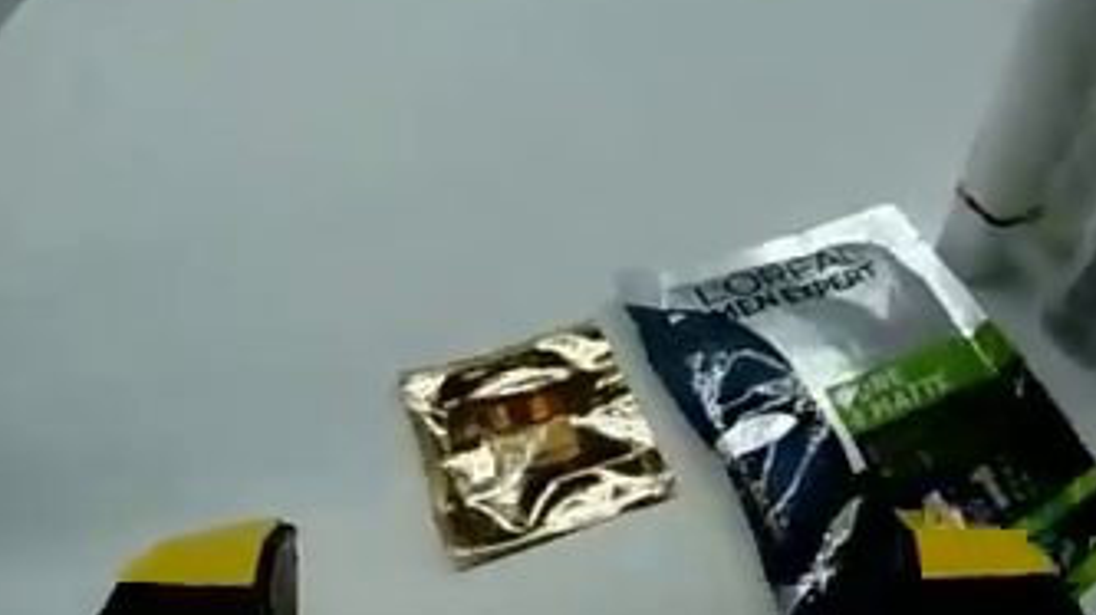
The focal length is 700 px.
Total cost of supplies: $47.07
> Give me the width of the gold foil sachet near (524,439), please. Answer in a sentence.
To fit around the gold foil sachet near (524,439), the fingers should spread 6.1cm.
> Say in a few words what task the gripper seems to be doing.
picking up a small packet
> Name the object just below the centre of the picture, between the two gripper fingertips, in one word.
sachet
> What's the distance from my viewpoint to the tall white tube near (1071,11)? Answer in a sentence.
The distance from the camera to the tall white tube near (1071,11) comes out to 14.8cm.
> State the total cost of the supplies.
$47.07
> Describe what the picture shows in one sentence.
A gripper with yellow-tipped fingers is over a pale surface holding a shiny gold foil sachet and a L'Oreal Men Expert packet, with a whitish object at the right edge.
